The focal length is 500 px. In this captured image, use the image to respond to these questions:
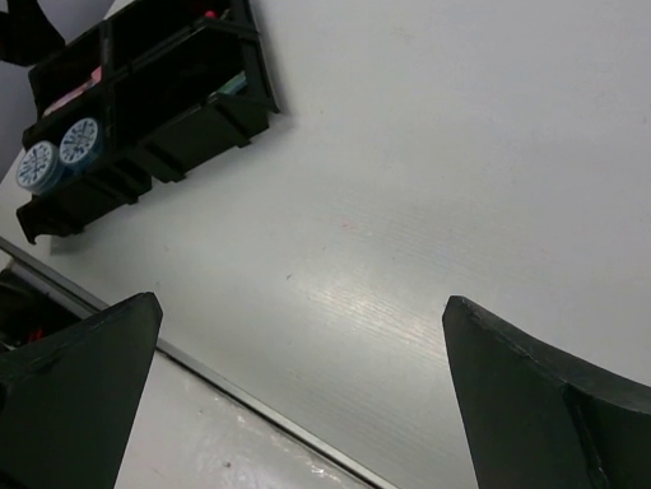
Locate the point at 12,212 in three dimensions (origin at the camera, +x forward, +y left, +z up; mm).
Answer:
(702, 449, 47)

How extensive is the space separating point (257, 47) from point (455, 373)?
49.5 cm

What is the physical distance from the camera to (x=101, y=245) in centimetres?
59.2

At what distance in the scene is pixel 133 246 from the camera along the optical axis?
0.567 m

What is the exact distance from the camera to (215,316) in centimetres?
48.0

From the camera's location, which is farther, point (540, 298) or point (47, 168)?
point (47, 168)

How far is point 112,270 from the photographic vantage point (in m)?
0.567

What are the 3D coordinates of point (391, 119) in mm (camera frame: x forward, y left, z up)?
(477, -63, 120)

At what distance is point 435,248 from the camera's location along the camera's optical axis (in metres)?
0.411

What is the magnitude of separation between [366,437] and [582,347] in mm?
168

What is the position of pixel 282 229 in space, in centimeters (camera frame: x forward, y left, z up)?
(48.5, 4.2, 1.4)

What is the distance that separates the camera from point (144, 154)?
51.8 centimetres

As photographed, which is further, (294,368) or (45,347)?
(294,368)

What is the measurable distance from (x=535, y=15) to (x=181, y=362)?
0.460 metres

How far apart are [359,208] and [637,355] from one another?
24.0cm

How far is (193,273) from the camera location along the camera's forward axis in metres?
0.513

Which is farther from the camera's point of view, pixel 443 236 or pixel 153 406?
pixel 153 406

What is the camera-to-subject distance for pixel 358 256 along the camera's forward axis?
438mm

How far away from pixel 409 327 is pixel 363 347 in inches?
1.60

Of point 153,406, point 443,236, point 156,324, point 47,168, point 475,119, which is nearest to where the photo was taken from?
point 156,324

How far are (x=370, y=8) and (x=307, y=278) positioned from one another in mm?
310

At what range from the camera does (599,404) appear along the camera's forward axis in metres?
0.072

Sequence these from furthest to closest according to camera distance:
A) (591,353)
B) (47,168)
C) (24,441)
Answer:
(47,168) → (591,353) → (24,441)
